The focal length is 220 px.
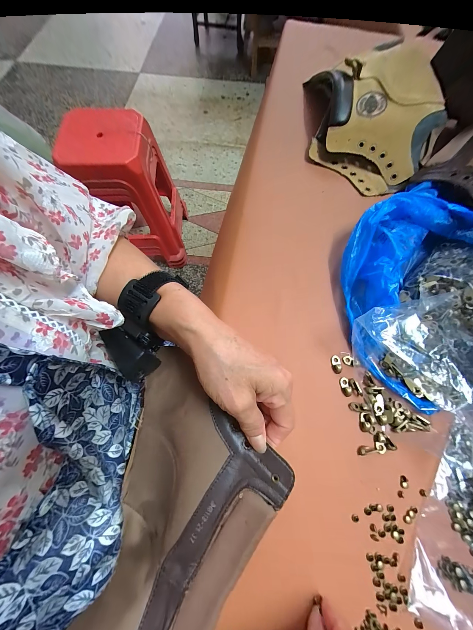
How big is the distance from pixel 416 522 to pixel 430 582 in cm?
3.6

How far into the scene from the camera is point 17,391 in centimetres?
13.3

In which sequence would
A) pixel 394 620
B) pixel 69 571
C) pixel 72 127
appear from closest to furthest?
pixel 69 571, pixel 394 620, pixel 72 127

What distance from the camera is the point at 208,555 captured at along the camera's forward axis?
174mm

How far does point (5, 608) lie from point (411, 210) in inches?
17.57

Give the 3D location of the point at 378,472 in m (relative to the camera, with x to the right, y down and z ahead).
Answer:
(0.131, 0.146, 0.207)

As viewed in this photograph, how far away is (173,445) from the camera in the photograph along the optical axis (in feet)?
0.683

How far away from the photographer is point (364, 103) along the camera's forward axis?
32.2cm

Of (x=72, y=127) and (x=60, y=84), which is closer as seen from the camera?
(x=72, y=127)

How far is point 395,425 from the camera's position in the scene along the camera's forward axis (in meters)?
0.216

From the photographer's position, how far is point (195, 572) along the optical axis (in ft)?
0.564

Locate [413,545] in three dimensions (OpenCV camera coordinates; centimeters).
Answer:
(14.9, 19.4, 18.9)

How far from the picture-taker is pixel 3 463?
0.129 metres

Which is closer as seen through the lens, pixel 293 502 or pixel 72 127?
pixel 293 502

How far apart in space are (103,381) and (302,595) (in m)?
0.237

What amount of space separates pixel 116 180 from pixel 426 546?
1100 millimetres

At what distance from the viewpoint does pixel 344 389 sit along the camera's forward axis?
230mm

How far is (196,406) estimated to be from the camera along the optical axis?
207 mm

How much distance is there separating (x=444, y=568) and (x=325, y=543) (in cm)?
9.6

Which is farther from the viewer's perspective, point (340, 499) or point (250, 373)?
point (340, 499)

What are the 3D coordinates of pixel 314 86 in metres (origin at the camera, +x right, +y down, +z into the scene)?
(0.137, -0.402, 0.393)

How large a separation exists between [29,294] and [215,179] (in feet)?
6.498

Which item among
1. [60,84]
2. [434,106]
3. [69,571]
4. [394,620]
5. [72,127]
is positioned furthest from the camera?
[60,84]
